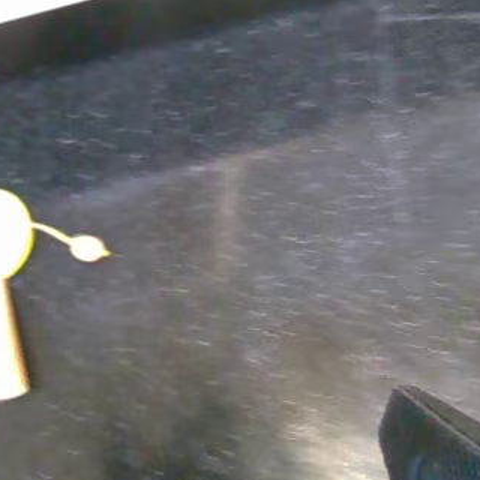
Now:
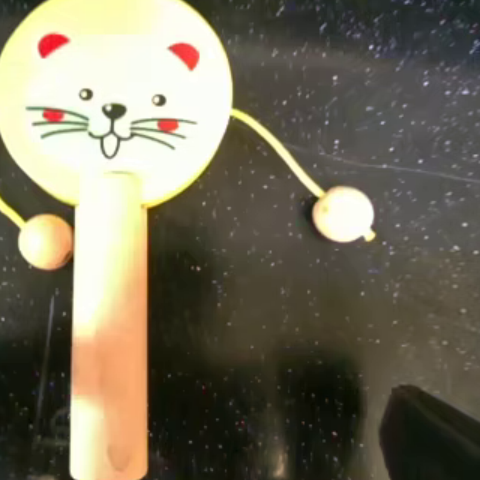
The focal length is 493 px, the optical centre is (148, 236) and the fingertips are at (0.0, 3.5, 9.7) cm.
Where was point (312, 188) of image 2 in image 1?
[70, 242]
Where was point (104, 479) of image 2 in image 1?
[2, 393]
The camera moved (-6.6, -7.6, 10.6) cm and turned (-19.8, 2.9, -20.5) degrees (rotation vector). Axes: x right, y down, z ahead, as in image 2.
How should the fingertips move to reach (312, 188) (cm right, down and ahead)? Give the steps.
Same point in image 1: (70, 242)
Lens distortion: small
With the camera's turn undone = (70, 242) rotated by (19.8, -2.9, 20.5) degrees = (73, 33)
Parallax in x = 73 - 312 = -239 px
Pixels from centre = 73 - 148 = -75 px
Depth = (focal length * move right - pixels from centre * move ahead) / parallax = (493 * (-6.6) - (-75) * 10.6) / (-239) = (-3253.8 - (-795)) / (-239) = -2458.8 / (-239) = 10.3 cm
Right of the camera = (x - centre x) * depth / focal length = (312 - 148) * 10.3 / 493 = 3.4 cm
Down from the camera = (y - centre y) * depth / focal length = (188 - 236) * 10.3 / 493 = -1.0 cm
From the fingertips = (right, down, depth) - fingertips = (3.4, -1.0, 10.3) - (0.0, 3.5, 9.7) = (3.4, -4.5, 0.6) cm
Would closing now pinch that exact spot? no
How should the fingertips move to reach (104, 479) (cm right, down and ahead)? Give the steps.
Same point in image 1: (2, 393)
Lens distortion: small
With the camera's turn undone = (2, 393) rotated by (19.8, -2.9, 20.5) degrees = (-36, 158)
Parallax in y = 158 - 479 = -321 px
Pixels from centre = 158 - 236 = -78 px
Depth = (focal length * move down - pixels from centre * move ahead) / parallax = (493 * (-7.6) - (-78) * 10.6) / (-321) = (-3746.8 - (-826.8)) / (-321) = -2920 / (-321) = 9.1 cm
Right of the camera = (x - centre x) * depth / focal length = (104 - 148) * 9.1 / 493 = -0.8 cm
Down from the camera = (y - centre y) * depth / focal length = (479 - 236) * 9.1 / 493 = 4.5 cm
From the fingertips = (right, down, depth) - fingertips = (-0.8, 4.5, 9.1) - (0.0, 3.5, 9.7) = (-0.8, 1.0, -0.6) cm
Would closing now pinch that exact spot? yes
